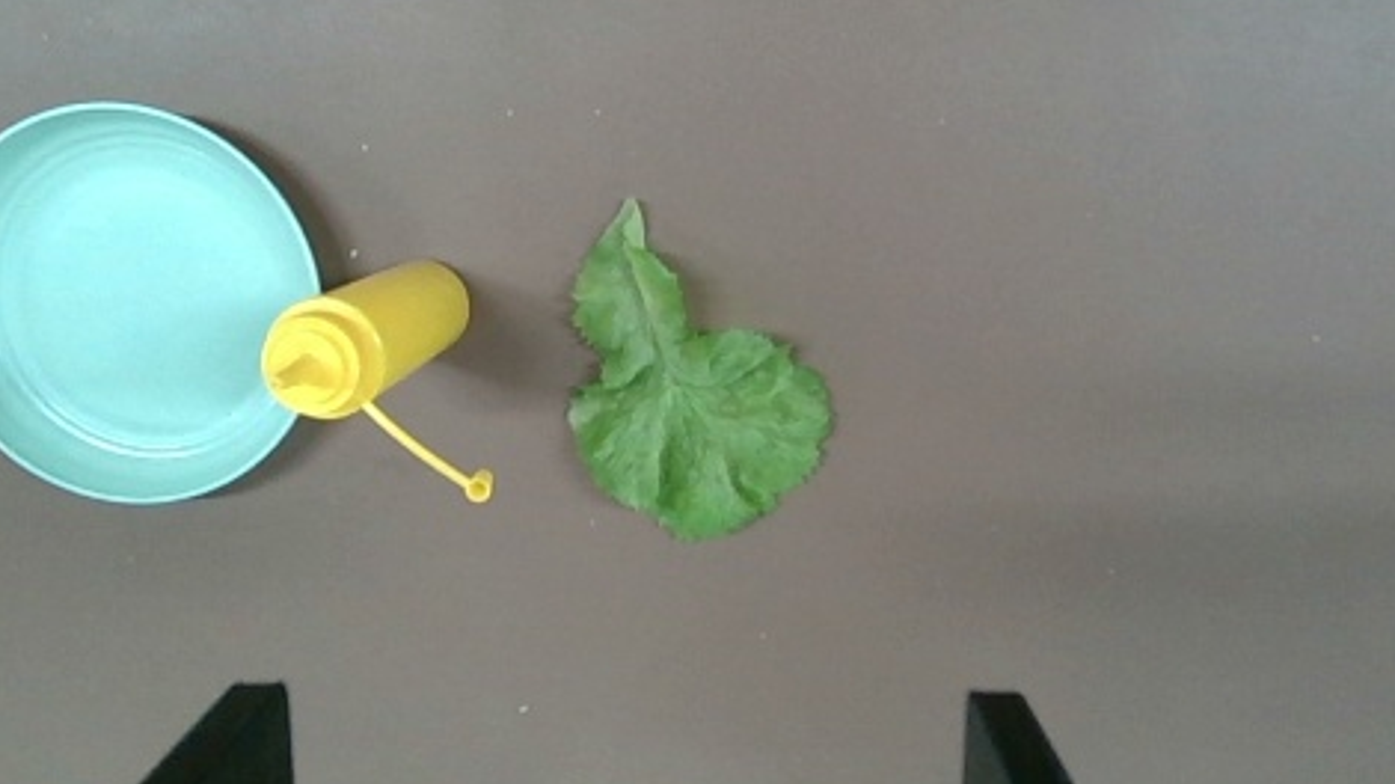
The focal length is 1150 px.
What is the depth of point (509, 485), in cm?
59.2
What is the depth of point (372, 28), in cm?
55.6
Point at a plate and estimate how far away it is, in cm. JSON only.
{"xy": [117, 262], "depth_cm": 57.5}
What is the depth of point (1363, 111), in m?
0.545
